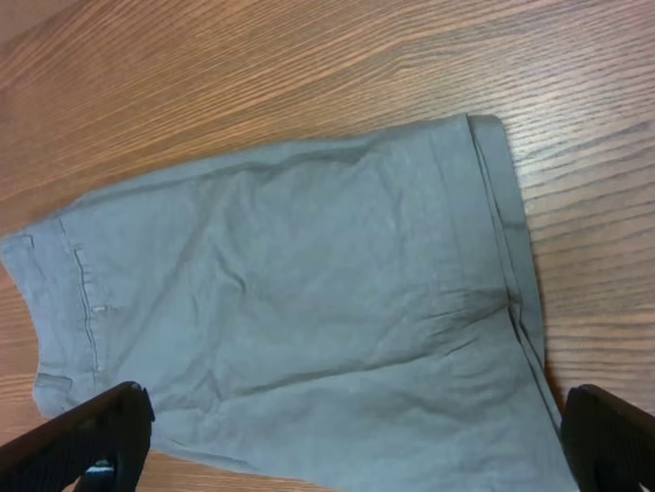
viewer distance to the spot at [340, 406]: 0.360 meters
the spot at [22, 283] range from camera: 0.502 meters
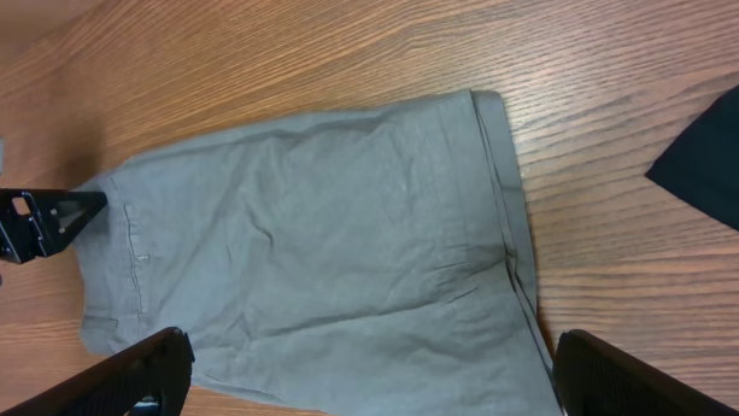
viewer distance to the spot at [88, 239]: 0.479 meters
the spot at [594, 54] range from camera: 0.287 meters
